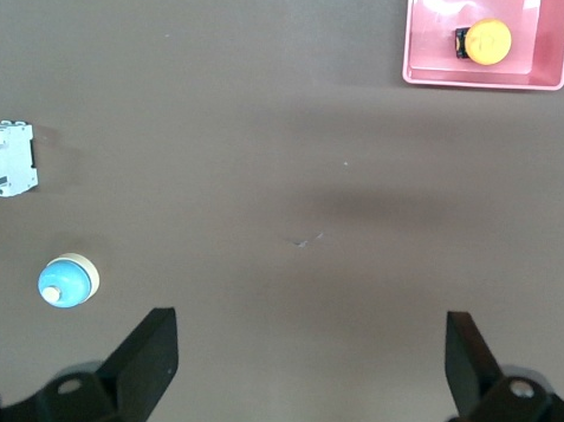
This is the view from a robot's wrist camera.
Report fingertip-to-yellow button range.
1) 31 centimetres
2) 45 centimetres
-> 1) 31 centimetres
